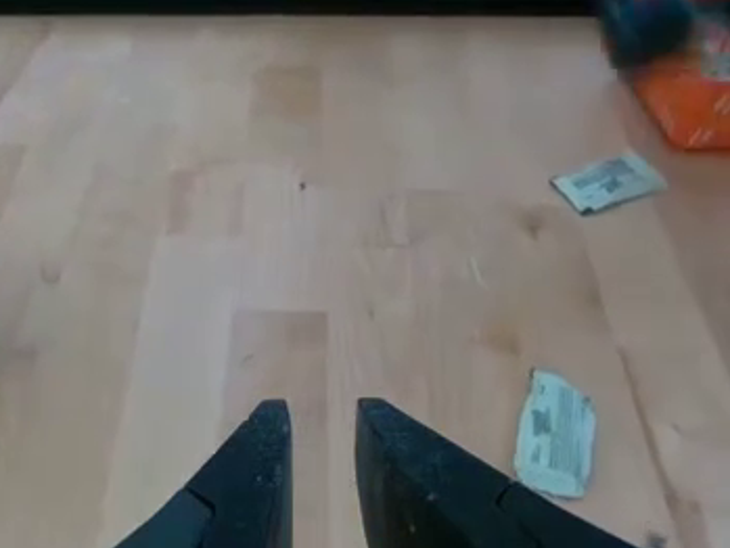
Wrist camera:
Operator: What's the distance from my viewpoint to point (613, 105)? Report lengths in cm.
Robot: 47.5 centimetres
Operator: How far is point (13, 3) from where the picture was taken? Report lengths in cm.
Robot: 49.6 centimetres
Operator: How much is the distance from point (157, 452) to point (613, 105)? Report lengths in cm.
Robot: 36.6 centimetres
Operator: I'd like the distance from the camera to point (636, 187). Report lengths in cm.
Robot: 42.2 centimetres
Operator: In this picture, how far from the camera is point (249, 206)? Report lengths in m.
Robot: 0.388 metres
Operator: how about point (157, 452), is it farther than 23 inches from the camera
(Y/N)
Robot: N
